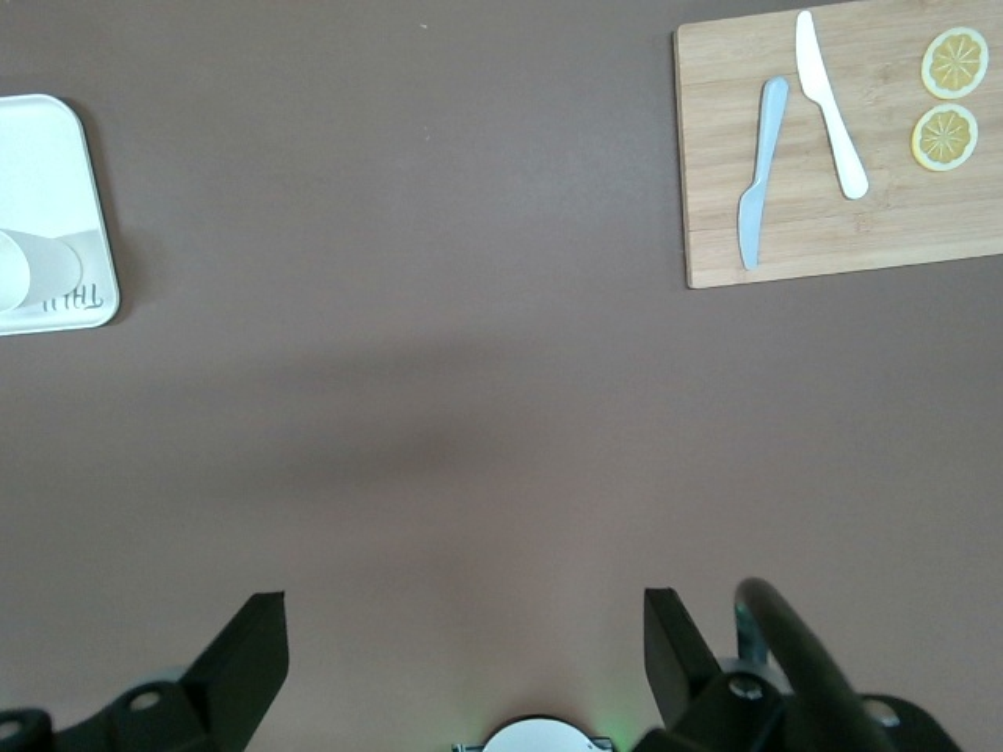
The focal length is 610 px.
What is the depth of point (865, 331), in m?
0.612
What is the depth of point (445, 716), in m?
0.710
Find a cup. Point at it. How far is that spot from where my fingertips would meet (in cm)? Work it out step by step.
Where the fingertips would meet: at (465, 599), depth ≈ 16.4 cm
Cup: at (39, 267), depth ≈ 54.1 cm
Ahead = object depth - fingertip depth = 54.1 - 16.4 = 37.7 cm
Right of the fingertips ≈ -40.8 cm
Down from the fingertips ≈ -16.0 cm
Straight-line distance = √(ahead² + right² + down²) = √(37.7² + (-40.8)² + (-16.0)²) = 57.8 cm
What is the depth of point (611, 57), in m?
0.564
